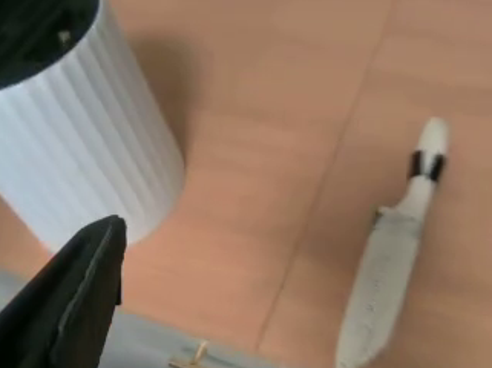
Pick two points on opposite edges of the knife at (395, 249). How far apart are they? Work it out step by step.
Physical size ≈ 4.2 cm
Endpoints: (368, 241), (415, 255)
Size in the image = √((415 − 368)² + (255 − 241)²) = 49 px
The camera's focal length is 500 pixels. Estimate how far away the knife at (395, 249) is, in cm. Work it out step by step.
Depth = focal length × physical size / size in the image = 500 × 4.2 / 49 = 42.9 cm
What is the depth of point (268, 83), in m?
0.57
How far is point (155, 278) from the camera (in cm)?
45.6
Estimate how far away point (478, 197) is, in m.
0.47
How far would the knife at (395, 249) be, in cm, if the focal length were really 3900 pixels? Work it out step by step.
Depth = focal length × physical size / size in the image = 3900 × 4.2 / 49 = 334.3 cm
